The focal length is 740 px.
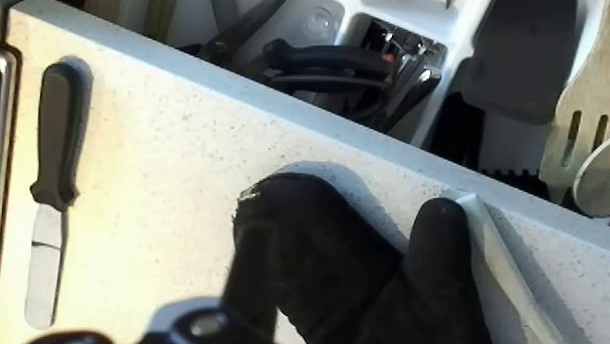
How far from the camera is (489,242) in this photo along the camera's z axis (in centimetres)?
53.2

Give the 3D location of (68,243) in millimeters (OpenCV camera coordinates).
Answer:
(-206, 63, 652)

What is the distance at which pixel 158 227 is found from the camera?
0.618 m

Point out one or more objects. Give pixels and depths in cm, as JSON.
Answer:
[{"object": "spatula", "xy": [531, 316], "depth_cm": 55.0}]

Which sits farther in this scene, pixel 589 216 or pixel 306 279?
pixel 589 216

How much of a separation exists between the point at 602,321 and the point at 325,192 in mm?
239

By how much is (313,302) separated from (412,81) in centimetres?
20.1

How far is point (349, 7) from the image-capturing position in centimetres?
60.6

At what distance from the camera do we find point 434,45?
0.611 m

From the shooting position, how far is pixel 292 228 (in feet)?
1.765

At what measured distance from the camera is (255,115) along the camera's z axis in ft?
1.785

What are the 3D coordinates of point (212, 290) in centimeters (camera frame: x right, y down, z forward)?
(-7.9, 10.2, 63.8)

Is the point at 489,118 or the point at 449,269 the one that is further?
the point at 489,118

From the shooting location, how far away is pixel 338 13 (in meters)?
0.628

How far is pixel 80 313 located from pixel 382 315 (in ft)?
0.975

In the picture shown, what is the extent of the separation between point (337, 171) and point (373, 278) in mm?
84

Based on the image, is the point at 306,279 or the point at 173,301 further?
the point at 173,301

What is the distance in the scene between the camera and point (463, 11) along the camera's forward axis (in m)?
0.605
